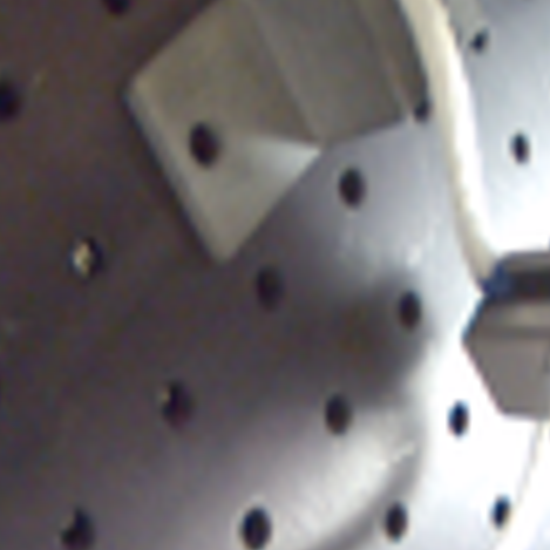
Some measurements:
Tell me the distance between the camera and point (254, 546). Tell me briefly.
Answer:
14 cm from the camera.
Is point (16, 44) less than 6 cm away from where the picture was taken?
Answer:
no
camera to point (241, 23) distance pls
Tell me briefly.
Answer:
13 cm from the camera.
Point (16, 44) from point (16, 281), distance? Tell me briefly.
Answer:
Estimated: 3 cm.
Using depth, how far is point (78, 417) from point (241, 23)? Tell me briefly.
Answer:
About 6 cm apart.
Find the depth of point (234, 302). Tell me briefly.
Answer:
Looks like 13 cm.
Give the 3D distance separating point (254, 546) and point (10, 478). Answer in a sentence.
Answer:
I'd say 5 cm.
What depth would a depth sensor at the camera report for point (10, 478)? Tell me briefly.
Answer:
About 11 cm.
